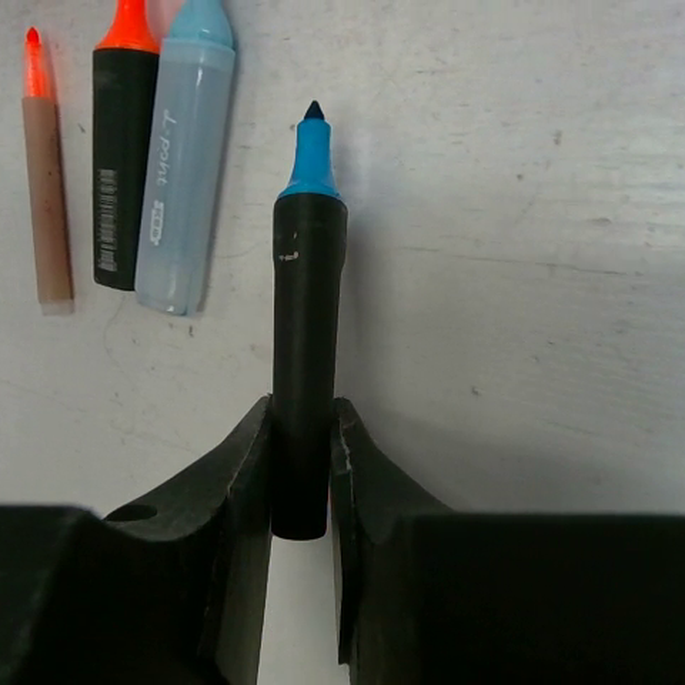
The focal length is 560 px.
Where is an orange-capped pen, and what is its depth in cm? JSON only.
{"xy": [39, 106], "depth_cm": 20.3}
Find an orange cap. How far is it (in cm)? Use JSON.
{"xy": [36, 67], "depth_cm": 20.4}
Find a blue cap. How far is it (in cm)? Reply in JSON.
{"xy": [311, 174], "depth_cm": 12.2}
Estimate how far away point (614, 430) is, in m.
0.118
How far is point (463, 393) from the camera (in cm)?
13.5
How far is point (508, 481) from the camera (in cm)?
13.2
